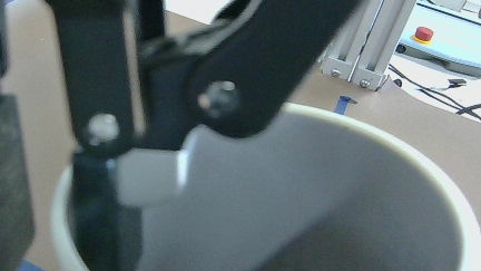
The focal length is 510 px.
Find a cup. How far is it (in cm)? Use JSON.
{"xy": [313, 233], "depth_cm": 14.8}
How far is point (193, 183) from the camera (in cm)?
14.5
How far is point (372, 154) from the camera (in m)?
0.131
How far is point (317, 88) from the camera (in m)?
0.563
